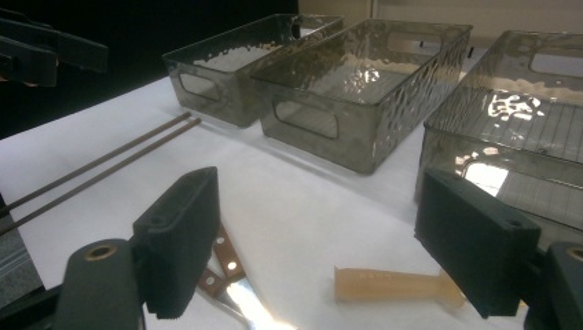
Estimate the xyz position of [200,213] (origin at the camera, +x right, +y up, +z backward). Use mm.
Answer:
(-25, -14, -83)

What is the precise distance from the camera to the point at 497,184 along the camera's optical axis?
0.825ft

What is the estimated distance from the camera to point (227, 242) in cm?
23.5

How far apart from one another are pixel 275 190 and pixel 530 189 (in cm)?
21.8

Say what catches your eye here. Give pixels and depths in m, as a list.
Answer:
- amber plastic spoon (385, 283): 0.193 m
- riveted handles (224, 264): 0.219 m

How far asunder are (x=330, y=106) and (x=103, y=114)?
1.290 ft

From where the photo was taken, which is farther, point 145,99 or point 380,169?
point 145,99

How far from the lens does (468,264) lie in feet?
0.236

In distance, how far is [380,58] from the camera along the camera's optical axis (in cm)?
48.9

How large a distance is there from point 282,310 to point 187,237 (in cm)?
14.6

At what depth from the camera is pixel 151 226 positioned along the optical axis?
0.068 metres

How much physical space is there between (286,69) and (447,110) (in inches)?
7.64

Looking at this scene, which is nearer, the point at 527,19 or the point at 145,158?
the point at 145,158

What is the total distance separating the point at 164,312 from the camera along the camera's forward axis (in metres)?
0.071

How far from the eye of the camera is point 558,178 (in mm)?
173

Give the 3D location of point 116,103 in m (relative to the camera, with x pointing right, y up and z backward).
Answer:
(-0.295, 0.103, -0.501)

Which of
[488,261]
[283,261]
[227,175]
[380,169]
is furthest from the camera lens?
[227,175]

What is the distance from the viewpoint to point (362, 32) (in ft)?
1.535
